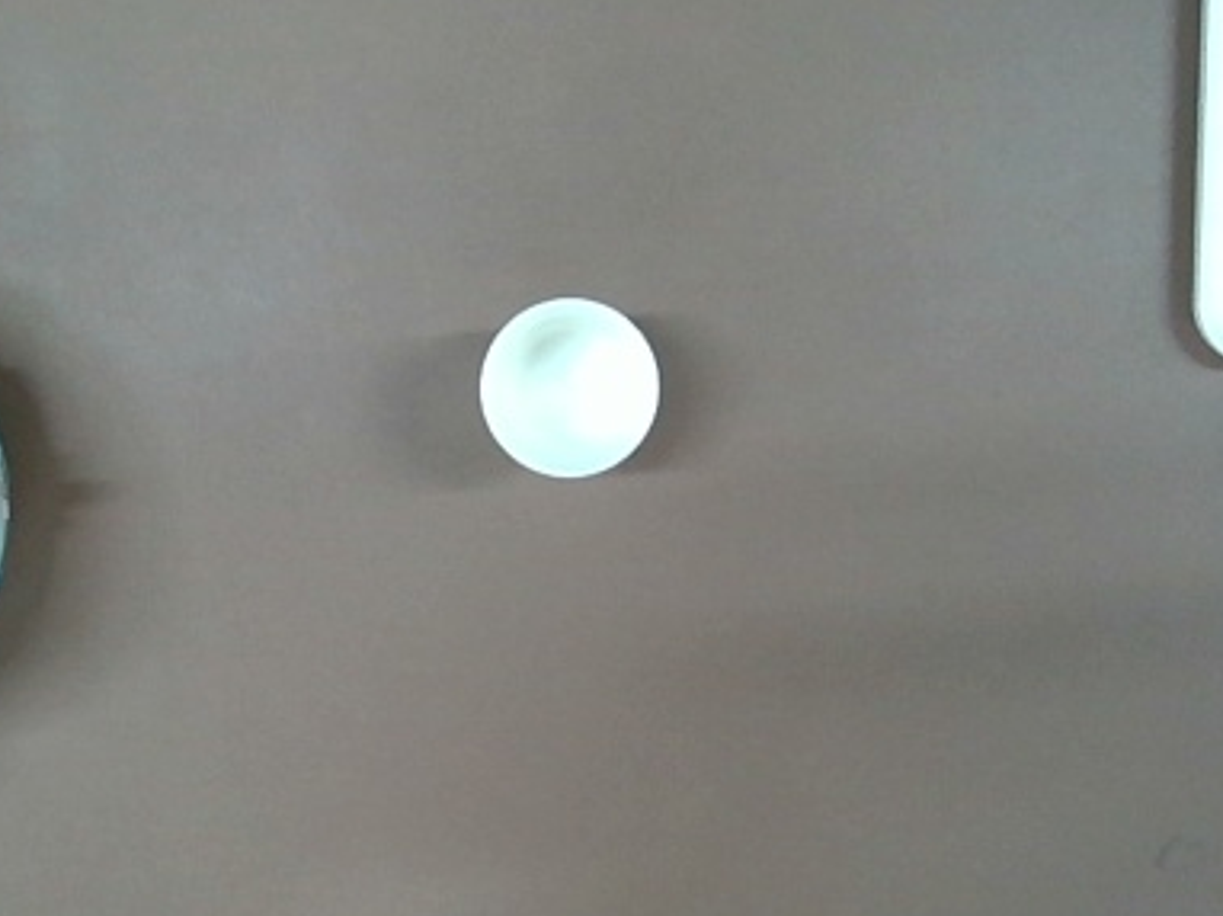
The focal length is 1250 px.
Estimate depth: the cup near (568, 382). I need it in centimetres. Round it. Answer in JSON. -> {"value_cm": 58}
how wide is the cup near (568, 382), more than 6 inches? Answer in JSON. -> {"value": false}
